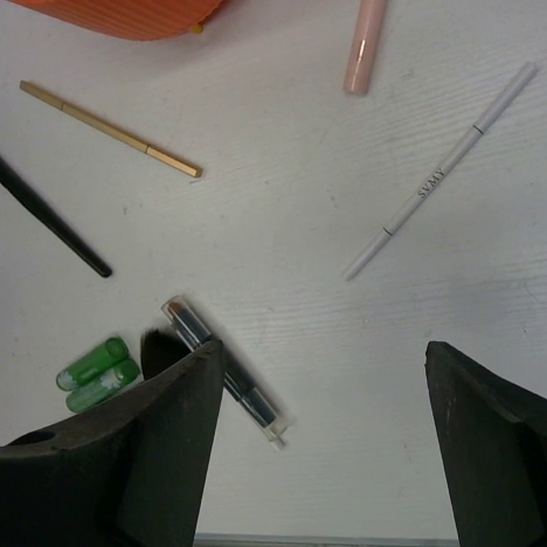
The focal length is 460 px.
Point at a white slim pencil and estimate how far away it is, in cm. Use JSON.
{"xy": [524, 76], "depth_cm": 23.3}
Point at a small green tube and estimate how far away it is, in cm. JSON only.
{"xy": [105, 355], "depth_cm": 34.0}
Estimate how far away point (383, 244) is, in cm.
27.5
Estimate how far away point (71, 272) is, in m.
0.352
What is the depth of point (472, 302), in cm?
26.8
